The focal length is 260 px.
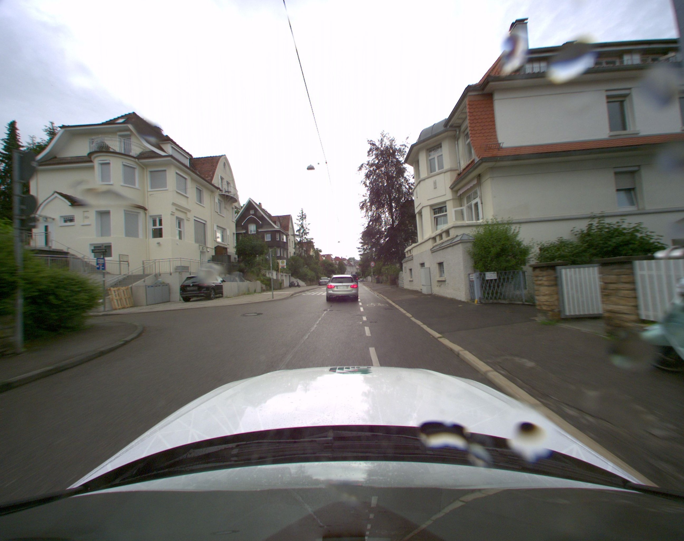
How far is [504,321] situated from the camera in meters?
6.14

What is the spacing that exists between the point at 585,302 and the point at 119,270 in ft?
81.2

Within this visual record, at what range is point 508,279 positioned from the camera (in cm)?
918

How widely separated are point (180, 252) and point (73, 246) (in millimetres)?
6415

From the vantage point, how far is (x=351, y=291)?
13093 mm

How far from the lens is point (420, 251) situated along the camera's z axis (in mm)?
15456

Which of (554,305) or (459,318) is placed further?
(459,318)

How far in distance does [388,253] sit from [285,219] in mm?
41425

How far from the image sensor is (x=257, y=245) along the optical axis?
27.6 metres

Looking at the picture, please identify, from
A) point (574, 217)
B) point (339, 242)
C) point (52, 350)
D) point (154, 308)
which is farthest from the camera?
point (339, 242)

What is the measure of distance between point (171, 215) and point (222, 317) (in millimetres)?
16005

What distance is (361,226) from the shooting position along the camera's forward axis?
24284 millimetres

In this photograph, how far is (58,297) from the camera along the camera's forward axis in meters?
6.25

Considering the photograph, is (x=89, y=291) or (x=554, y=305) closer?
(x=554, y=305)

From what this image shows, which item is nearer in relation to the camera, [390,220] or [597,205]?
[597,205]

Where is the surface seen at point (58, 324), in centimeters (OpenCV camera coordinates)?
(-773, 148, 686)

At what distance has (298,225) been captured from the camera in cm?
5670

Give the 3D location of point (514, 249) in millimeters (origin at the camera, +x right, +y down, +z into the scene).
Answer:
(5896, -676, 8984)

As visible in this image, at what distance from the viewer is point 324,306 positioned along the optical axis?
1110 centimetres

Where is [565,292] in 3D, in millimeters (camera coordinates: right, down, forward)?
(4725, 502, 5524)

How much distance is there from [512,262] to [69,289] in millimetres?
13151

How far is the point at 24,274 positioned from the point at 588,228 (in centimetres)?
1625

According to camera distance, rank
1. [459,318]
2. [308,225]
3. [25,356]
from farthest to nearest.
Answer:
1. [308,225]
2. [459,318]
3. [25,356]
